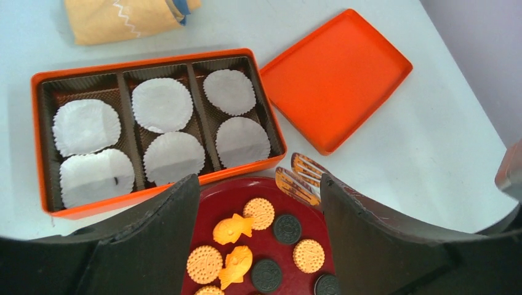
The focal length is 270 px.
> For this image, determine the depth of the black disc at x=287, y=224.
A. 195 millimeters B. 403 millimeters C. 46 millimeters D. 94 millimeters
B
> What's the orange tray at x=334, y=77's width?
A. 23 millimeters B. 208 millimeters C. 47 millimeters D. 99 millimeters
B
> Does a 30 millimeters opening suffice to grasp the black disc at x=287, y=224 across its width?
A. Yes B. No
B
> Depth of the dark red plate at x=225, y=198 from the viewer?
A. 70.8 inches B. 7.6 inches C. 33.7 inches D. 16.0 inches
D
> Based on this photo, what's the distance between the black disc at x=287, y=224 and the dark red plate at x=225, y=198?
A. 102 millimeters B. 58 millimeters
A
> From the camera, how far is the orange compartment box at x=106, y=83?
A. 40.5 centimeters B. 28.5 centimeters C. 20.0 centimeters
A
